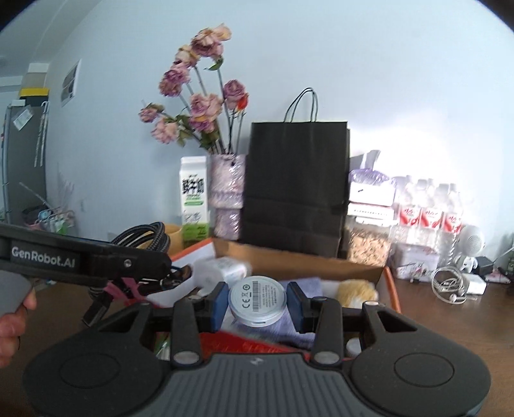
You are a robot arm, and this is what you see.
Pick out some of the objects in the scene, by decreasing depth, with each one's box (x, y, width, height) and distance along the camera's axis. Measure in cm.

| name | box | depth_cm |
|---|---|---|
| milk carton | [180, 156, 29, 85] | 64.1 |
| dried pink flower | [139, 103, 25, 20] | 61.4 |
| pink flower vase | [209, 155, 36, 85] | 61.3 |
| black paper bag | [241, 89, 108, 168] | 55.8 |
| dried pink flower | [152, 118, 27, 26] | 55.0 |
| dried pink flower | [159, 78, 23, 19] | 54.8 |
| dried pink flower | [190, 94, 33, 39] | 50.5 |
| white plastic bottle | [391, 175, 29, 68] | 49.4 |
| clear plastic food jar | [346, 217, 46, 50] | 49.1 |
| dried pink flower | [223, 80, 23, 30] | 48.2 |
| dried pink flower | [174, 45, 26, 22] | 47.3 |
| white plastic bottle | [417, 179, 27, 71] | 47.0 |
| dried pink flower | [164, 63, 27, 22] | 45.6 |
| white plastic bottle | [437, 183, 26, 84] | 44.5 |
| open cardboard box | [148, 238, 253, 74] | 41.8 |
| white coiled cable | [431, 266, 35, 38] | 37.7 |
| dried pink flower | [212, 23, 20, 18] | 36.3 |
| dried pink flower | [191, 28, 32, 32] | 35.5 |
| purple cloth | [234, 277, 89, 72] | 22.1 |

